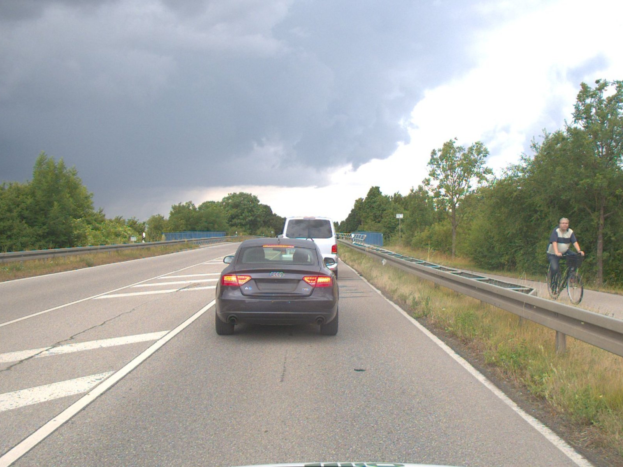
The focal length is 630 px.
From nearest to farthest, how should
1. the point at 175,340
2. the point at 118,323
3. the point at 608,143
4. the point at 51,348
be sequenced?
the point at 51,348, the point at 175,340, the point at 118,323, the point at 608,143

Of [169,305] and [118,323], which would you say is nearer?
[118,323]

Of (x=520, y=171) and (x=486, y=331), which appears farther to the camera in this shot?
(x=520, y=171)

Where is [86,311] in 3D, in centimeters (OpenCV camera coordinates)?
(-426, 140, 1196)

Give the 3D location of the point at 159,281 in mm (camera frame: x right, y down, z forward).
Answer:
(-4663, 1393, 19320)

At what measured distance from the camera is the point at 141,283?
18.5 meters

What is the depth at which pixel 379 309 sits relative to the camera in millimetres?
12710

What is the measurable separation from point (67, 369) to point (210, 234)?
64680 millimetres

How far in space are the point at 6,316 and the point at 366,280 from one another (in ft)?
37.9

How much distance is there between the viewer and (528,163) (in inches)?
908

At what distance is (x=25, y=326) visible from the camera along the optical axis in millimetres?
10085

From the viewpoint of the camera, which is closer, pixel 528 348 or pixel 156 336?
pixel 528 348

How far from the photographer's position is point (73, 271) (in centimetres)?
2350

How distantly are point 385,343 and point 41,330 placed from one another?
204 inches

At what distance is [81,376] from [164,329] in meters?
3.28

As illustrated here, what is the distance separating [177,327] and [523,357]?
18.0 ft

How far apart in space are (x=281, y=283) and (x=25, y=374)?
3276 mm

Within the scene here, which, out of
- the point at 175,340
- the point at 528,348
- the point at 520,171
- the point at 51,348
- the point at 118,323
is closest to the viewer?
the point at 528,348

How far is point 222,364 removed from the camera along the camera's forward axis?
7.38 meters

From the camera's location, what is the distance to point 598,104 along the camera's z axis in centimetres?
1835

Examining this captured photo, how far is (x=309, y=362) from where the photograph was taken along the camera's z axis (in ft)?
24.6

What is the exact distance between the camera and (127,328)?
9940 mm

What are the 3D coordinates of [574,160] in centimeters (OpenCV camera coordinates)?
(797, -211, 1894)
